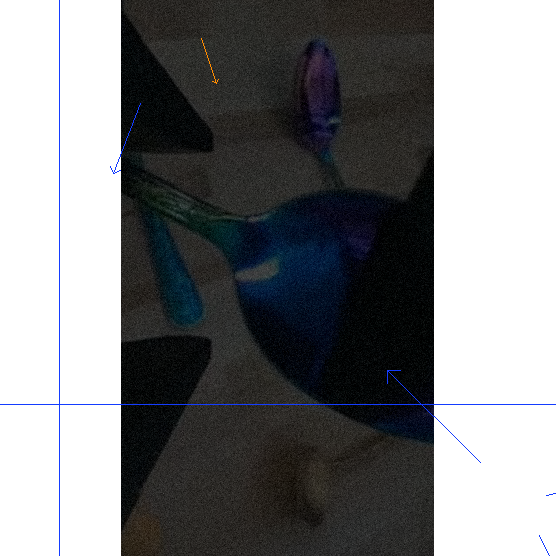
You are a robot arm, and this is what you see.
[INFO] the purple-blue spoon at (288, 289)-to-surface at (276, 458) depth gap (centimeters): 21.5
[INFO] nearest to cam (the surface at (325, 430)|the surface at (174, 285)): surface at (174, 285)
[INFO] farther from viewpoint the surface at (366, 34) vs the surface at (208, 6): surface at (366, 34)
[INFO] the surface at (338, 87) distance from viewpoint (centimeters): 34.2
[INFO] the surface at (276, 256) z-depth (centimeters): 10.6
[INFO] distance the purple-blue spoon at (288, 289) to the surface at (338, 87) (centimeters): 26.6
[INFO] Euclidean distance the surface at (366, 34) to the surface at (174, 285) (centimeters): 23.5
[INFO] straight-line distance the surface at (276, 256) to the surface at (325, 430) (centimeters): 25.6
